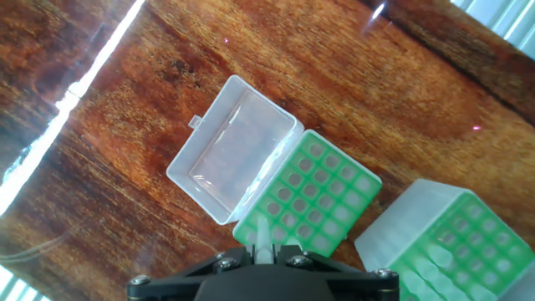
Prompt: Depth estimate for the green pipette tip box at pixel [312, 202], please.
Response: Approx. 345 millimeters

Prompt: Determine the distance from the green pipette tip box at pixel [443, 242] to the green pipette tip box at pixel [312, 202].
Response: Approx. 123 millimeters

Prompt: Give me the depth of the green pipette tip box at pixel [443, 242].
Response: Approx. 343 millimeters

